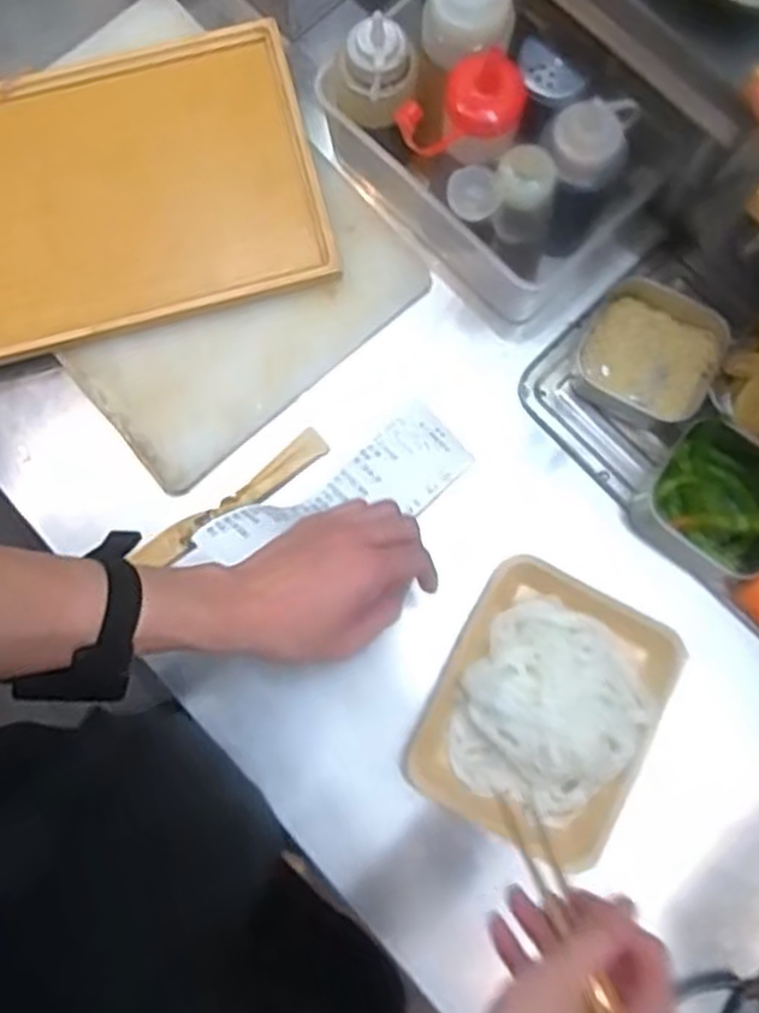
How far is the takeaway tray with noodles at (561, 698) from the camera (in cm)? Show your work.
Endpoints: (601, 592), (483, 831)
Actual size ≈ 21.1 cm
Size in the image = √((601 - 483)² + (831 - 592)²) = 267 px
Focal length ≈ 900 px
Depth = focal length · actual size / size in the image = 900 · 21.1 / 267 = 71.1 cm
